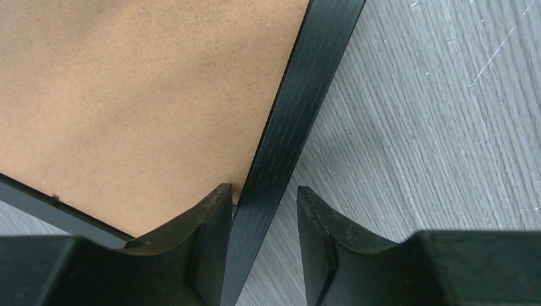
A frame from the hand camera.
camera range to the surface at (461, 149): 135 millimeters
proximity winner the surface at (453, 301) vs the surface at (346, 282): The surface at (453, 301)
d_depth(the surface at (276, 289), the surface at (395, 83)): 62 millimeters
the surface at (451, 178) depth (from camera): 141 millimeters
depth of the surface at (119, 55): 138 millimeters
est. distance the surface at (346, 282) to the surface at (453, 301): 32 millimeters
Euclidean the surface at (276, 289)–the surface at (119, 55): 169 millimeters
